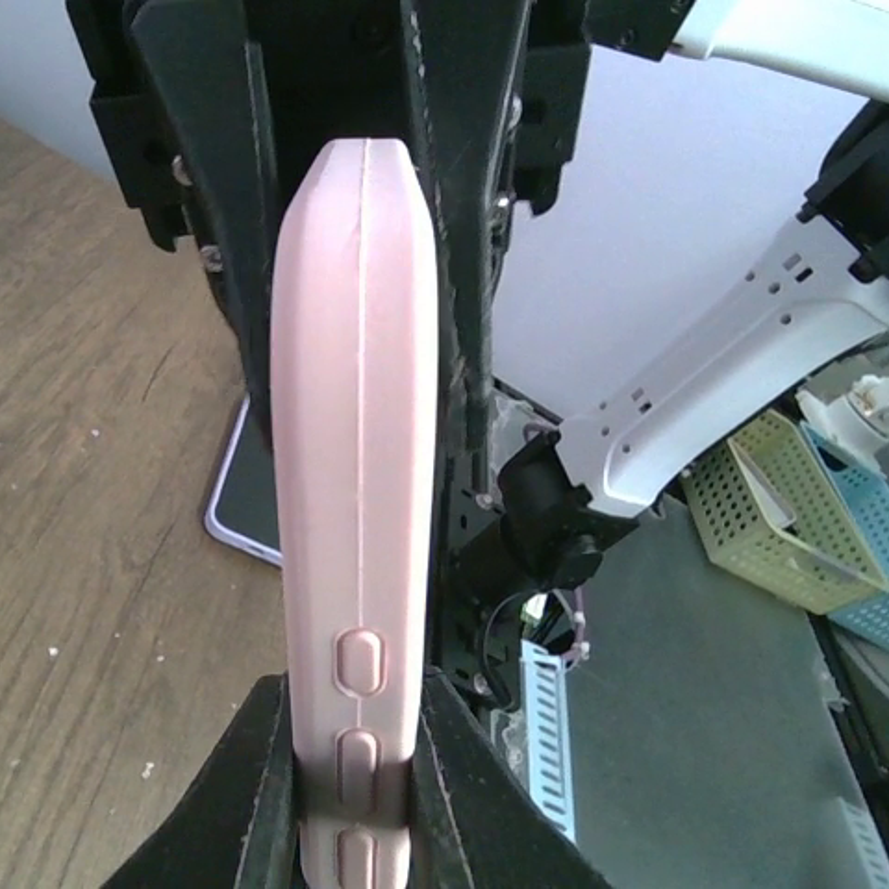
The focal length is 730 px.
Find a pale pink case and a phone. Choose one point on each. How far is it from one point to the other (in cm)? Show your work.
Pale pink case: pixel (356, 258), depth ~ 5.9 cm
Phone: pixel (239, 513), depth ~ 48.6 cm
Gap across the image ~ 9.1 cm
Depth gap = 48.6 - 5.9 = 42.7 cm
Distance = sqrt(gap across the image**2 + depth gap**2) = sqrt(9.1**2 + 42.7**2) = 43.7 cm
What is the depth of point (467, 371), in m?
0.106
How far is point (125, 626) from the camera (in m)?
0.406
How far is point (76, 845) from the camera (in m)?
0.328
